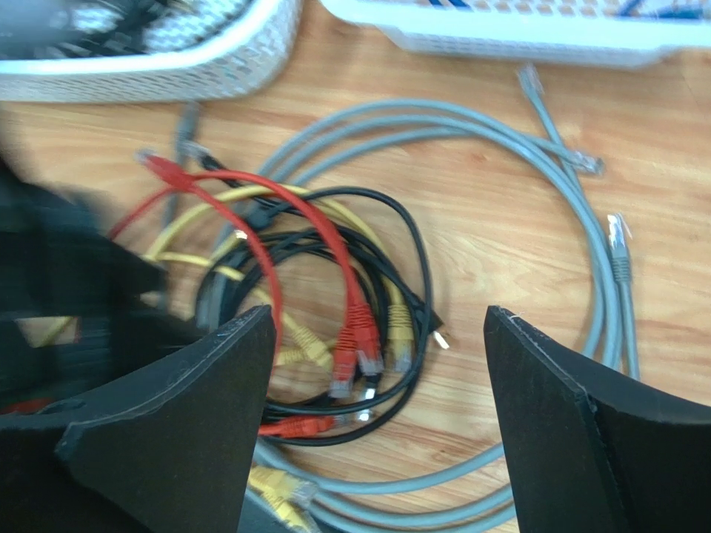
1. Tell me which of the spot at pixel 358,109 and the spot at pixel 710,397 is more distant from the lens.
The spot at pixel 358,109, I'd say.
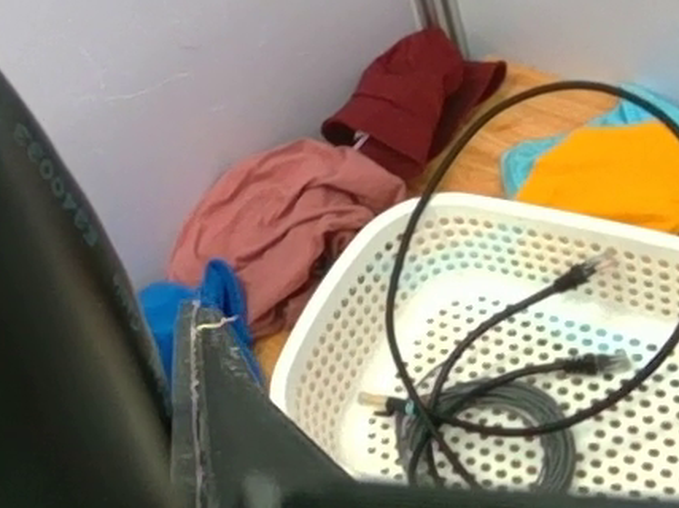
2. Tell me which of the spot at pixel 657,83 and the spot at pixel 309,373 is more distant from the lens.
The spot at pixel 657,83, I'd say.
